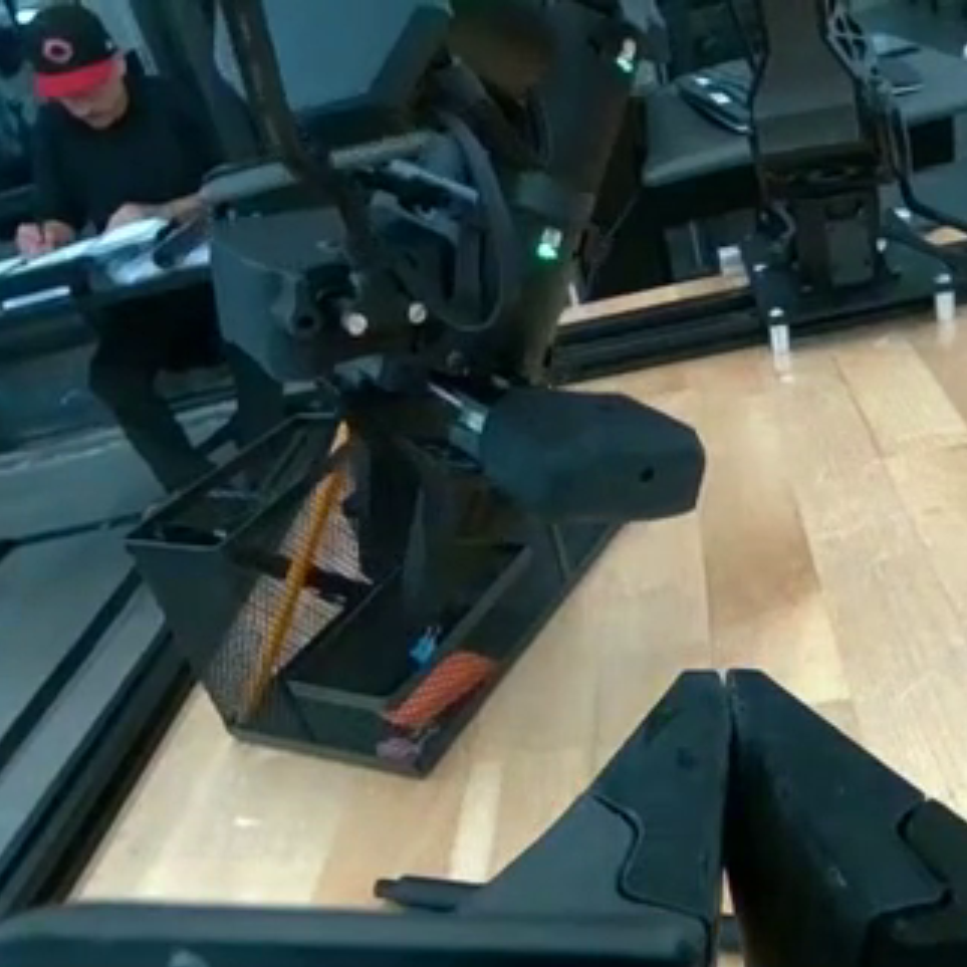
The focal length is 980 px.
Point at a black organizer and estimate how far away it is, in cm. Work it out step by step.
Position in the image: (215, 540)
Edges: (145, 520), (510, 664)
Span in the image = √((510 - 145)² + (664 - 520)²) = 392 px
Actual span ≈ 15.1 cm
Depth = focal length × actual span / span in the image = 980 × 15.1 / 392 = 37.8 cm
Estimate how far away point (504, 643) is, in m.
0.400
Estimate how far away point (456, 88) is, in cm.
25.2
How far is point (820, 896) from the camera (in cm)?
6.8
